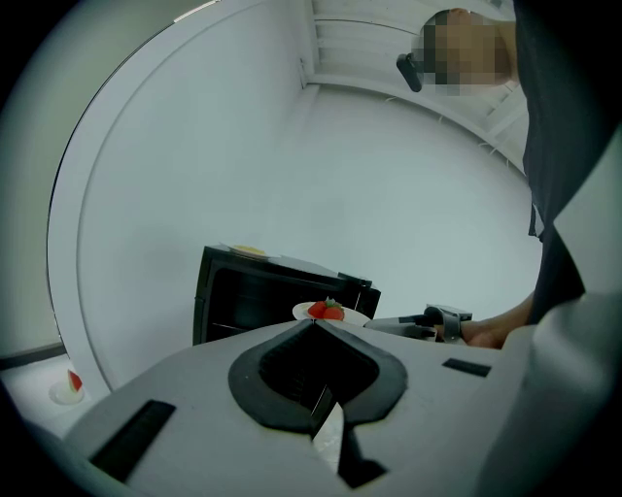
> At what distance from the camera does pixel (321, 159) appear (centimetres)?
~102.5 centimetres
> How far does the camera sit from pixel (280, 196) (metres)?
~1.029 metres
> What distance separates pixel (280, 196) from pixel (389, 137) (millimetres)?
~1067 millimetres
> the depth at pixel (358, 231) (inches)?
~38.5 inches
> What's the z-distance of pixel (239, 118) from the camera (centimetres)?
~58.7 centimetres
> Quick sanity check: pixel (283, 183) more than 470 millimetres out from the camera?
yes
